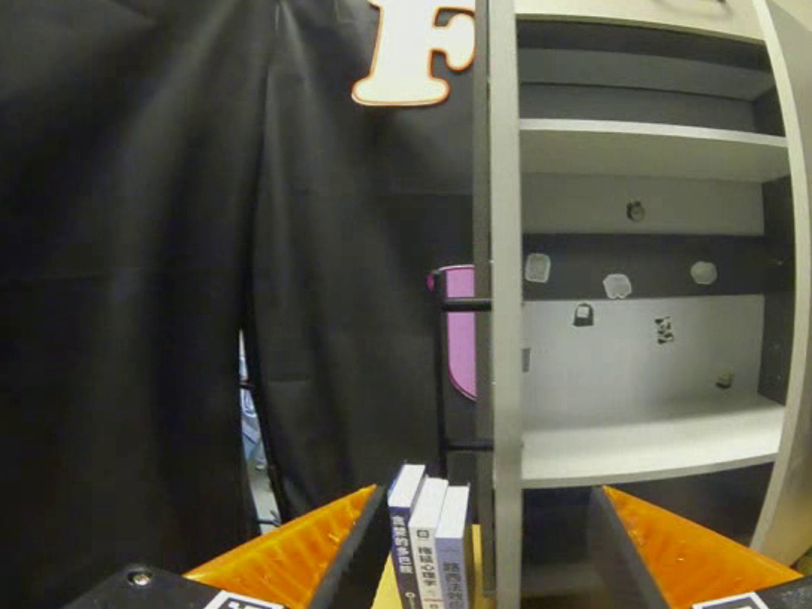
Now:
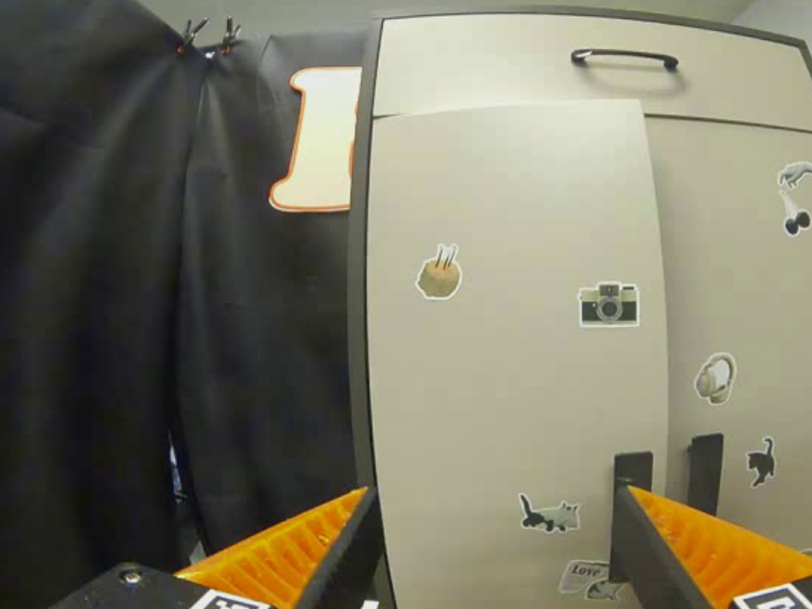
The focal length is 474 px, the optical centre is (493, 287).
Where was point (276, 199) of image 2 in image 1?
[359, 95]
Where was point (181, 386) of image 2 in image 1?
[256, 271]
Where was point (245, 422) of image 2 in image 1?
[317, 304]
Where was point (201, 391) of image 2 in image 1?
[275, 274]
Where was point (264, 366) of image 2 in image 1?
[340, 249]
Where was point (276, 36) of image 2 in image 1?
out of view
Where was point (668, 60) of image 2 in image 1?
out of view
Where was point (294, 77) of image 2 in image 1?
out of view
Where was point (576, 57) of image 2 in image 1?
out of view
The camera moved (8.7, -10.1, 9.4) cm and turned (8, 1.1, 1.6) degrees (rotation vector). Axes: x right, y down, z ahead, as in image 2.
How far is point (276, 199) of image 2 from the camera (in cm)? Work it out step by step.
Same point in image 1: (359, 95)
Lens distortion: too large to triangulate
Depth by eye ≈ 69.6 cm
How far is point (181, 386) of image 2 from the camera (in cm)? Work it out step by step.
Same point in image 1: (256, 271)
Lens distortion: too large to triangulate
Depth by eye ≈ 63.9 cm
